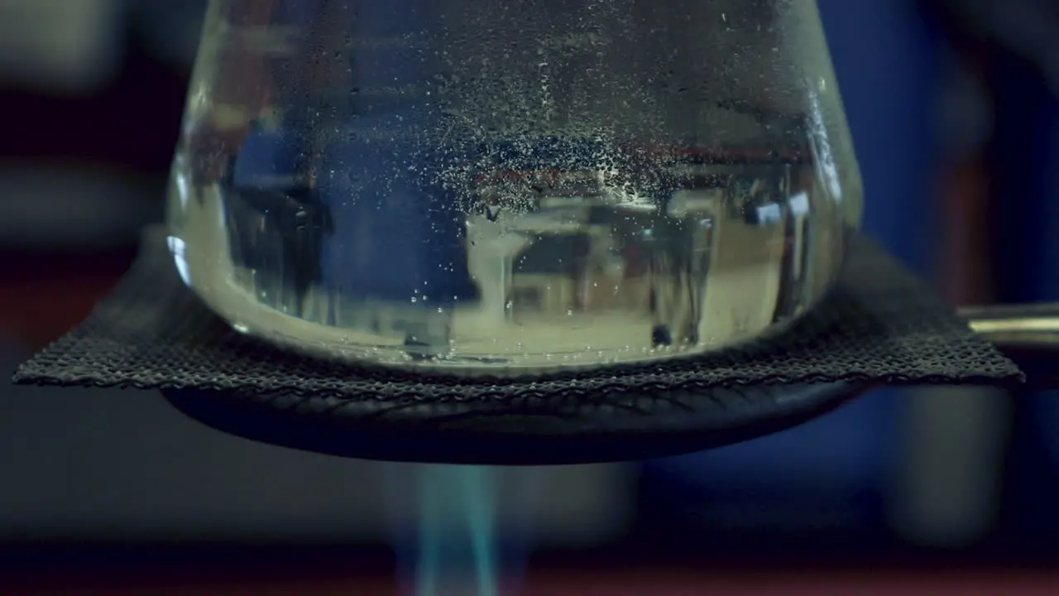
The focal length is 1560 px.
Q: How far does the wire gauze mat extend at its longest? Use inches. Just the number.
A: 5.0
